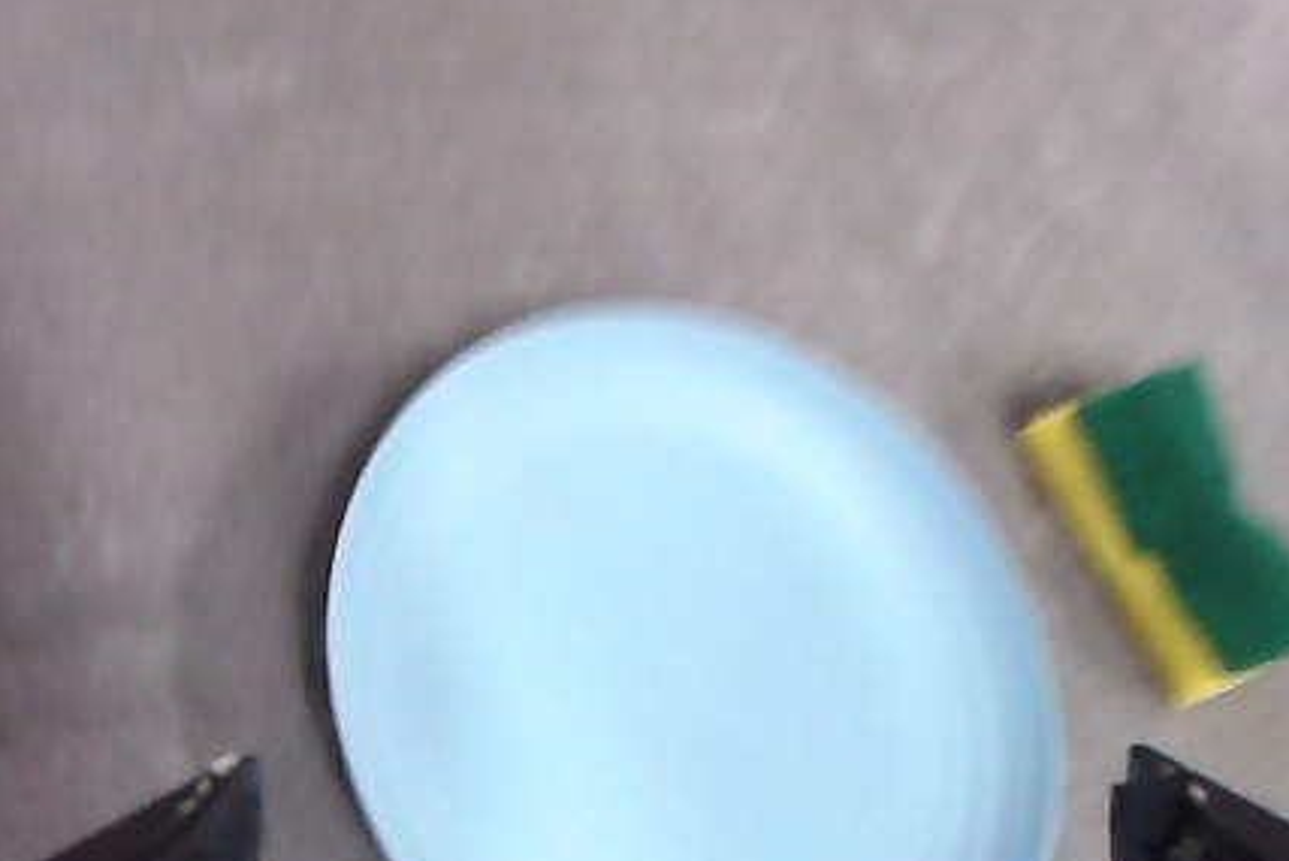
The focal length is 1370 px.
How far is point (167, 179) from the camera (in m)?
0.356
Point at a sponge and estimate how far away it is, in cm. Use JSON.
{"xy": [1221, 596], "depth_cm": 43.3}
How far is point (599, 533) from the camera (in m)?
0.364
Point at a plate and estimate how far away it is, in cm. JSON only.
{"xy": [698, 693], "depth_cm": 35.9}
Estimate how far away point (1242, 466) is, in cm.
51.1
